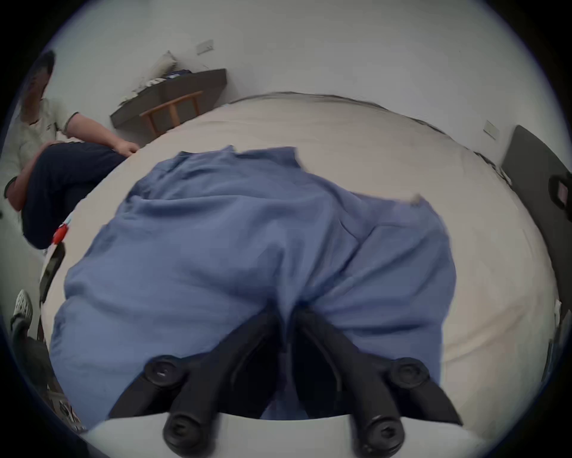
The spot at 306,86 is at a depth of 83 cm.
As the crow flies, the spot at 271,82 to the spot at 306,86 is 24 cm.
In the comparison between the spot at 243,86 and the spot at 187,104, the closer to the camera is the spot at 187,104.
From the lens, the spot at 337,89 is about 80 cm away.
